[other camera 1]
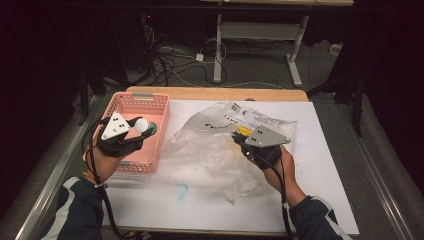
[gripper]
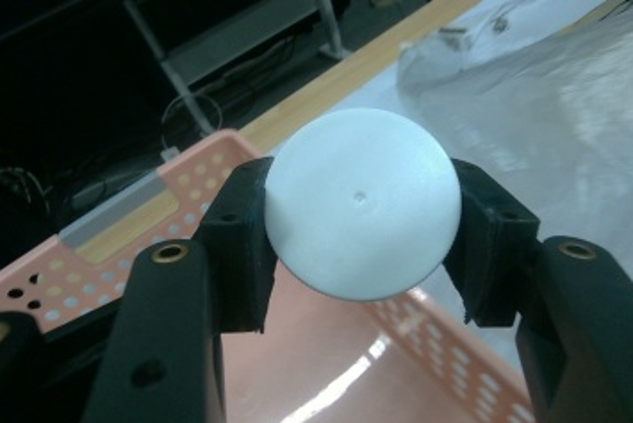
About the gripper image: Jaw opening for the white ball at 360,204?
Roughly 4.7 cm.

